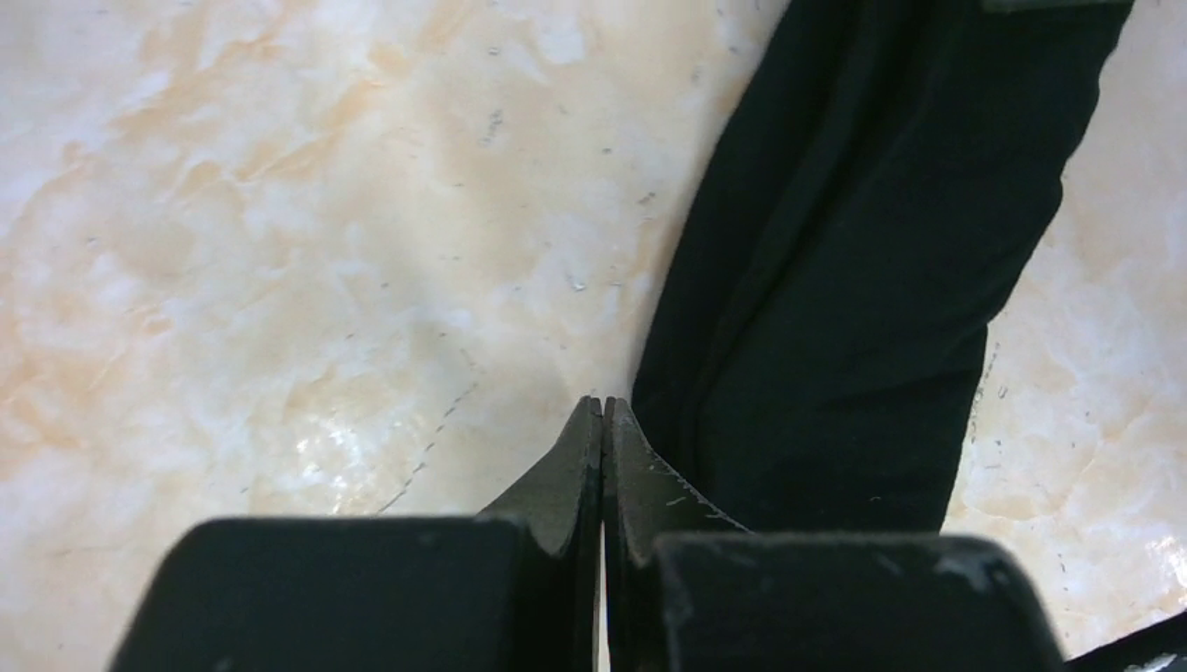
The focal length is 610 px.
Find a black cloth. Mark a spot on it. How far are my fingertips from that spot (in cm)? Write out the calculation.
Where the fingertips would meet: pixel (603, 415), depth ≈ 14.9 cm
Black cloth: pixel (875, 203), depth ≈ 16.6 cm
Ahead = object depth - fingertip depth = 16.6 - 14.9 = 1.7 cm
Right of the fingertips ≈ 7.5 cm
Down from the fingertips ≈ -5.6 cm
Total distance = sqrt(ahead^2 + right^2 + down^2) = sqrt(1.7^2 + 7.5^2 + (-5.6)^2) = 9.5 cm
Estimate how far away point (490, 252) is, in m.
0.180
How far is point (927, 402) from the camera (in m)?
0.178
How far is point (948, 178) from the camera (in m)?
0.167
